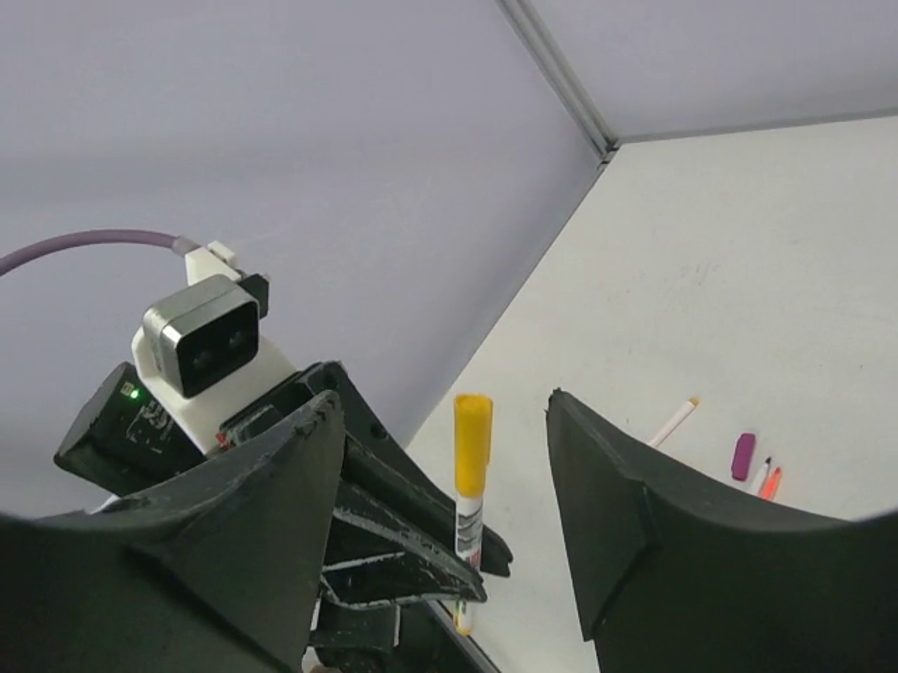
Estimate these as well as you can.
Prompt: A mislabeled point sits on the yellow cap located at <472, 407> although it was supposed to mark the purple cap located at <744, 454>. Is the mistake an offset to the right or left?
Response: left

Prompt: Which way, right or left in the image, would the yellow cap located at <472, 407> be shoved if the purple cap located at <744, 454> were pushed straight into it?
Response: left

